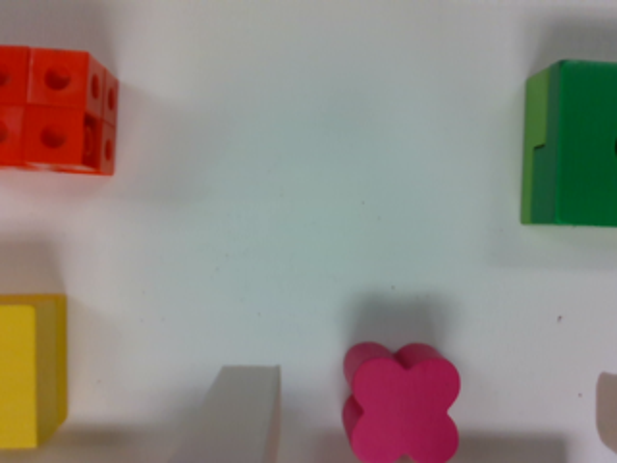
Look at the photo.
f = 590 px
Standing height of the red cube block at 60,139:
37 mm
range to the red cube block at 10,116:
196 mm
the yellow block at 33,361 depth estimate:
205 mm
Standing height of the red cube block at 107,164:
16 mm
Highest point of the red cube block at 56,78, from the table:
36 mm
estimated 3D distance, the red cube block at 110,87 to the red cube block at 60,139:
35 mm
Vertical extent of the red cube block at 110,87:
16 mm
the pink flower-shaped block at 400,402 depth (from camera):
215 mm
